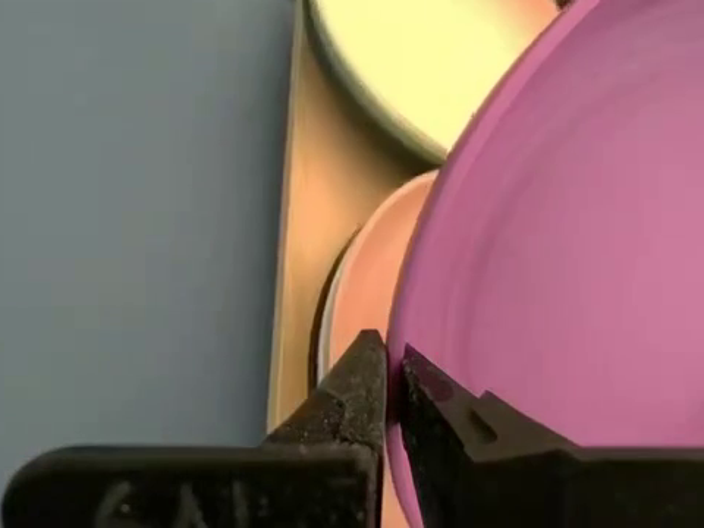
1. Find the depth of the surface at 167,166. Answer in a sentence.
The surface at 167,166 sits about 25.2 cm away.
2. what depth is the surface at 508,27 at
Tell me briefly.
About 28.3 cm.
3. Okay, the surface at 493,297 versus the surface at 101,181: which one's closer to the camera? Answer in a sentence.
The surface at 493,297 is the nearer one.
4. Need to know the nearer one: the surface at 0,261 or the surface at 402,341. Answer in a sentence.
I'd say the surface at 402,341.
5. Tell me how far it is between the surface at 402,341 and the surface at 493,297. Tell me briefly.
Just about 3.8 cm.
6. Estimate the camera's range to the surface at 179,398. Answer in a sentence.
That's 21.3 cm.
